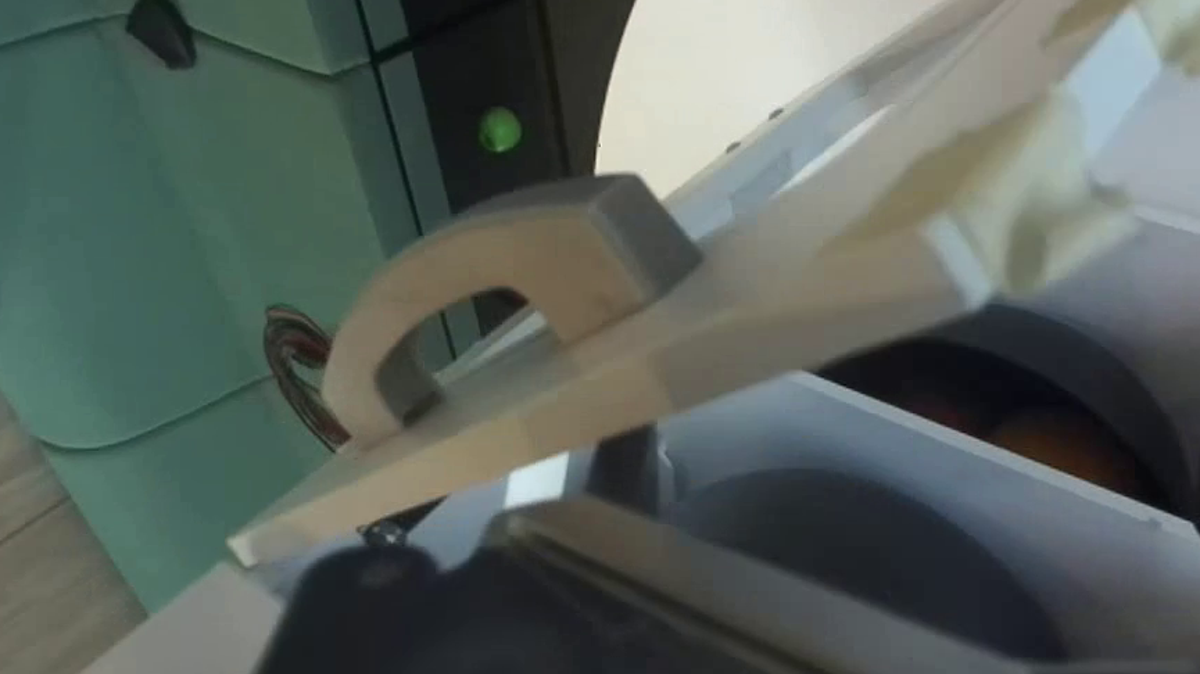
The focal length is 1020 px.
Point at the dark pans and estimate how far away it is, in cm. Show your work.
Position in the image: (888, 526)
Opposite edges: (718, 481), (1043, 609)
Size in pixels = √((1043 - 718)² + (609 - 481)²) = 349 px
True size ≈ 10.2 cm
Distance from the camera = focal length · true size / size in pixels = 1020 · 10.2 / 349 = 29.8 cm
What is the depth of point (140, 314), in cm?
186.1
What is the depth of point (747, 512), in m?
0.30
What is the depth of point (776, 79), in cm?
54.0
